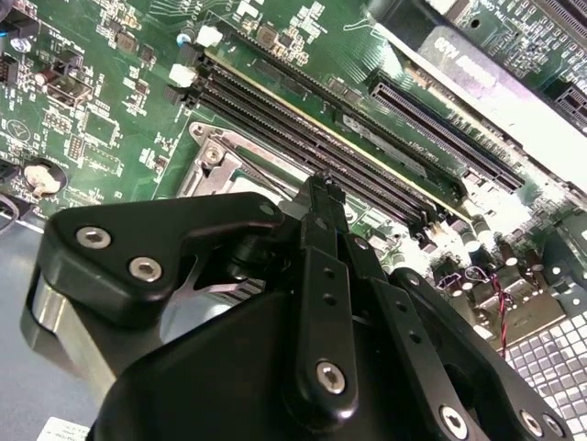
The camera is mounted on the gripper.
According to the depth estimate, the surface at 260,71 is 142 mm from the camera.
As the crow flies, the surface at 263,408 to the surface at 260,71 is 121 mm.
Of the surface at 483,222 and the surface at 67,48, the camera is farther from the surface at 483,222.
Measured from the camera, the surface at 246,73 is 135 mm away.
